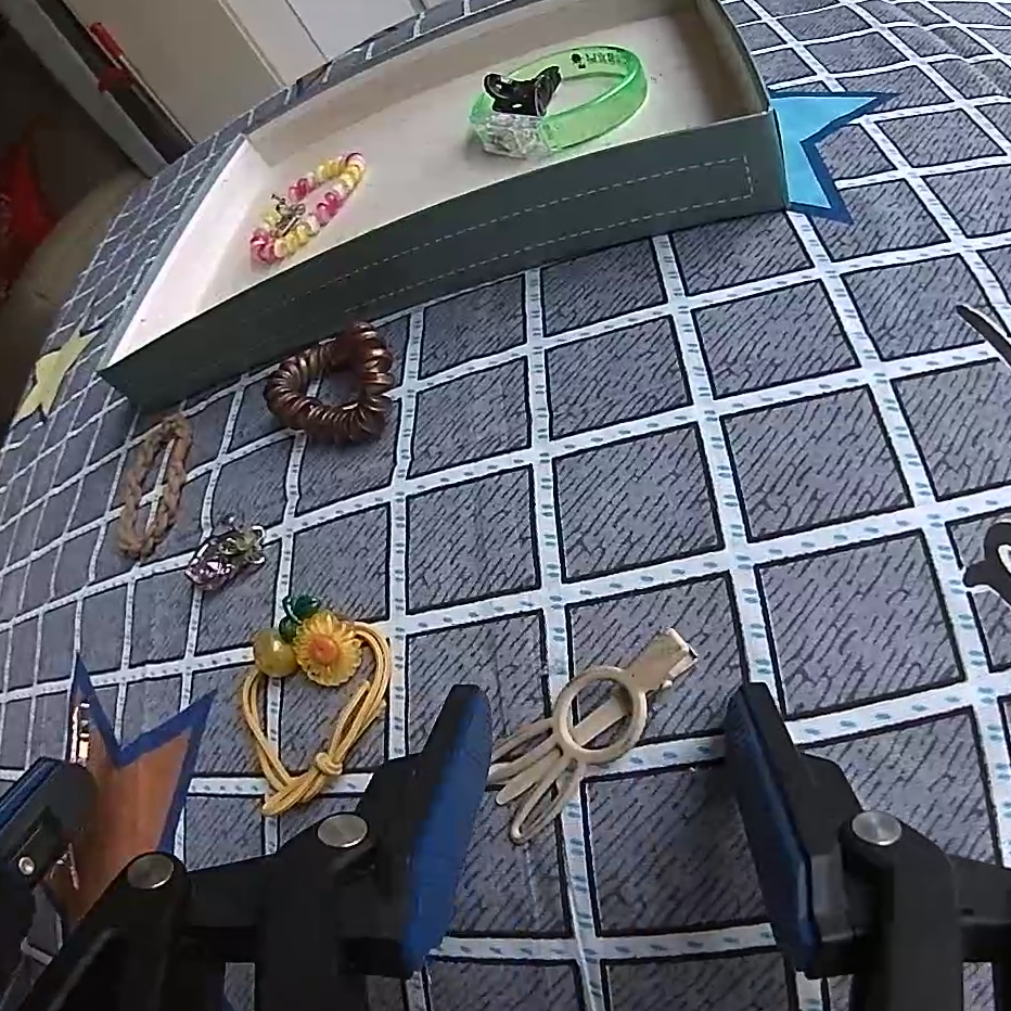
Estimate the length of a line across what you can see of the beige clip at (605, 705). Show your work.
Real span ≈ 5.3 cm
Edge pixels: (502, 805), (680, 635)
Span in pixels = √((680 - 502)² + (805 - 635)²) = 246 px
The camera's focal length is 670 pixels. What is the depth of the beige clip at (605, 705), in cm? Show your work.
Depth = focal length × real span / span in pixels = 670 × 5.3 / 246 = 14.4 cm
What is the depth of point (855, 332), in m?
0.156
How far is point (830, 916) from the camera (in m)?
0.065
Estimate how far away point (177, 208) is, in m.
0.402
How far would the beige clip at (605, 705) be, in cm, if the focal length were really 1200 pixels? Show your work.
Depth = focal length × real span / span in pixels = 1200 × 5.3 / 246 = 25.9 cm
